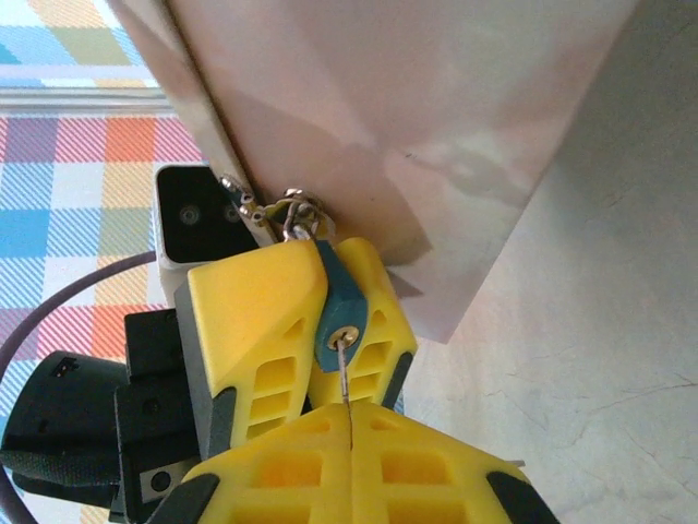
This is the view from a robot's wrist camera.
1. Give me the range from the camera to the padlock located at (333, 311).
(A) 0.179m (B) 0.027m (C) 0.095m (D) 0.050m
(C)
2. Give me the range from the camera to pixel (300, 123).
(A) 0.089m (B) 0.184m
(A)
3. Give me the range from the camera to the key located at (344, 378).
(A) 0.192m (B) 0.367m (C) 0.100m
(C)
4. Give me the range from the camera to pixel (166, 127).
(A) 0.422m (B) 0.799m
(B)
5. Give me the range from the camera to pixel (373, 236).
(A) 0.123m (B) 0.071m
(A)
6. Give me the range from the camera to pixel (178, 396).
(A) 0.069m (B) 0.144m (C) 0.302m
(B)
